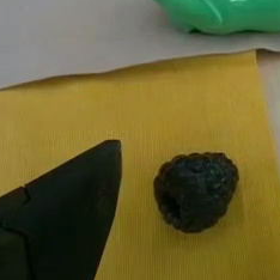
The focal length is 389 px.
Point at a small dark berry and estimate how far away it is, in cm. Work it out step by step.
Position in the image: (196, 189)
Opposite edges: (153, 192), (234, 192)
Apparent span = 234 - 153 = 81 px
True span ~ 2.5 cm
Distance = focal length * true span / apparent span = 389 * 2.5 / 81 = 12.0 cm
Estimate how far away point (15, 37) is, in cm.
15.5
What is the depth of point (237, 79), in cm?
14.8
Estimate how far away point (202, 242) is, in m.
0.12
